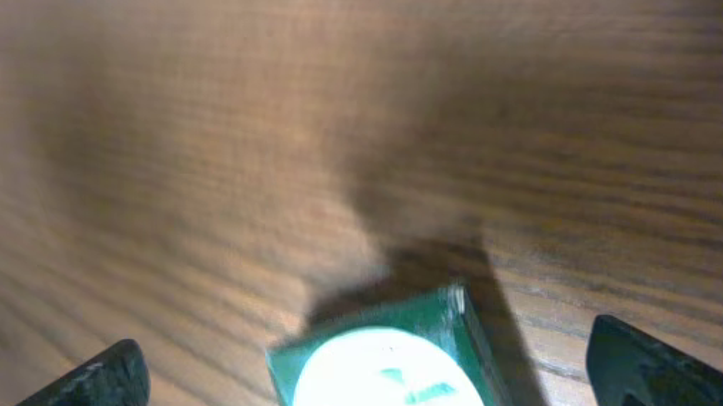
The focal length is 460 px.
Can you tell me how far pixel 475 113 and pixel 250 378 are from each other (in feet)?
0.408

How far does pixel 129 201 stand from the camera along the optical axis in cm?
19.7

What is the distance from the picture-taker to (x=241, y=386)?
17.3 cm

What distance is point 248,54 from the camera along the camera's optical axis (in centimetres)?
17.8

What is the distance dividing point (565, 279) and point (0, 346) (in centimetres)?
25.7

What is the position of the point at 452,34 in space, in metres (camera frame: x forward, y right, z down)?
(0.150, 0.030, -0.055)

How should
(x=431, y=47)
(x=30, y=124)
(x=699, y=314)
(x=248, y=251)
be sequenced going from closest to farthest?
(x=699, y=314)
(x=431, y=47)
(x=248, y=251)
(x=30, y=124)

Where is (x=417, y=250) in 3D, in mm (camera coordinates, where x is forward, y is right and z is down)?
(152, 18, 15)

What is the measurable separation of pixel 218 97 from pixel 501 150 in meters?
0.110

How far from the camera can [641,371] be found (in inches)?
2.96

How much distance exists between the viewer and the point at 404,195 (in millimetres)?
154

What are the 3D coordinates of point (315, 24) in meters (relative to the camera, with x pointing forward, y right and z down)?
(0.168, -0.017, -0.065)

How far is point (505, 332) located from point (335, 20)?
120 millimetres

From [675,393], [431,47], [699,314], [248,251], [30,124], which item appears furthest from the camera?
[30,124]

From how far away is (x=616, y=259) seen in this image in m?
0.132

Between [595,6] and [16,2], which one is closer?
[595,6]

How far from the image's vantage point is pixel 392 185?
0.156 m

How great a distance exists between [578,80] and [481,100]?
1.11 inches

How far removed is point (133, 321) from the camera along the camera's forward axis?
19.3 centimetres

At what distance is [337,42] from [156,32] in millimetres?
87

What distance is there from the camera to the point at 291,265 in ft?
0.550

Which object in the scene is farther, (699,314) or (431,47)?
(431,47)
